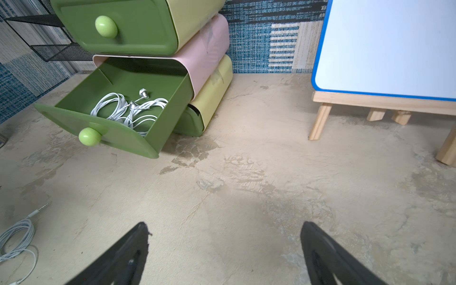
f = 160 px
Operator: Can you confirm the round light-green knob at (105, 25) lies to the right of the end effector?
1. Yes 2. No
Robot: 2. No
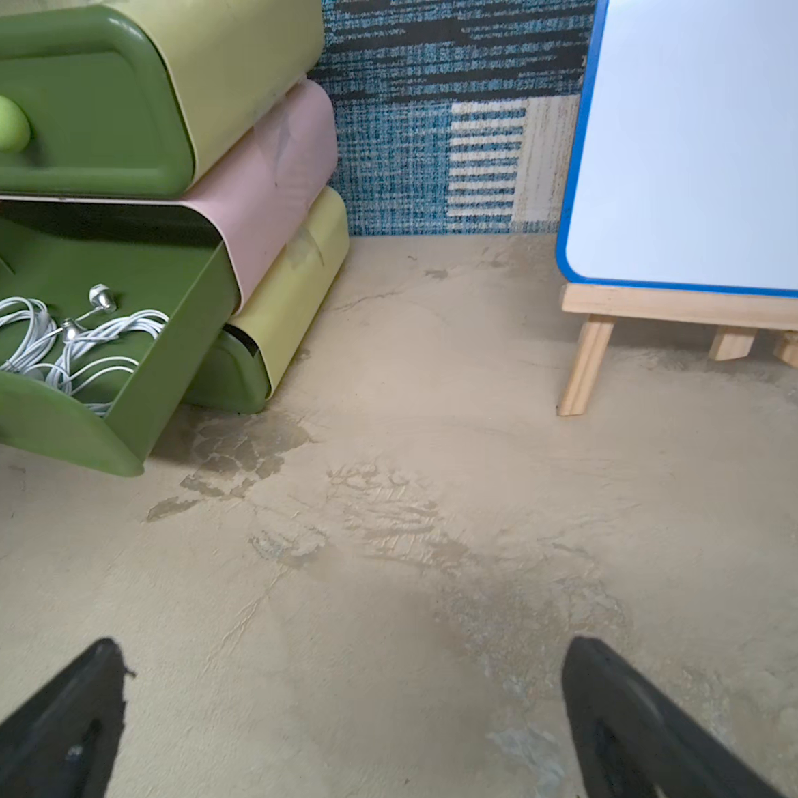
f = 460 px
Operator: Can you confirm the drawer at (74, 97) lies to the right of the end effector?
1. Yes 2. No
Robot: 2. No
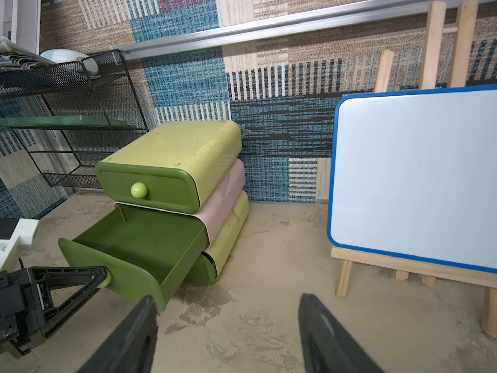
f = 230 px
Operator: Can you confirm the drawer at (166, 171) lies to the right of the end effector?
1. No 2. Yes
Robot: 1. No
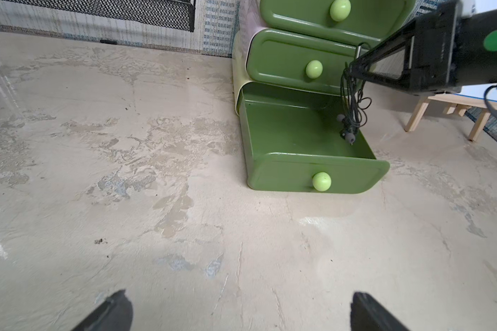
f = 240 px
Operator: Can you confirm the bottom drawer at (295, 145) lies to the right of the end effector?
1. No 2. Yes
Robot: 2. Yes
